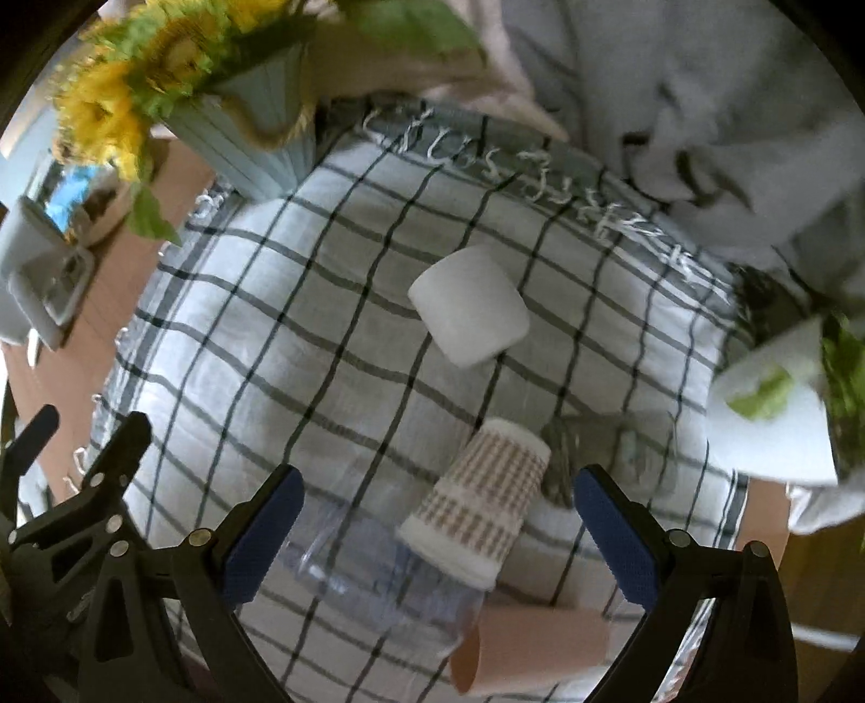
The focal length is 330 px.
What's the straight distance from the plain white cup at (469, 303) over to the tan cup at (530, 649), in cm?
22.4 centimetres.
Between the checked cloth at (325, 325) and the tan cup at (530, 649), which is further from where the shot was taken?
The checked cloth.
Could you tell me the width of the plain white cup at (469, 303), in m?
0.064 metres.
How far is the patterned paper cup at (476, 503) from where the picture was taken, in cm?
17.2 centimetres.
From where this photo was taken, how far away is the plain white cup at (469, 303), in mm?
197 millimetres.
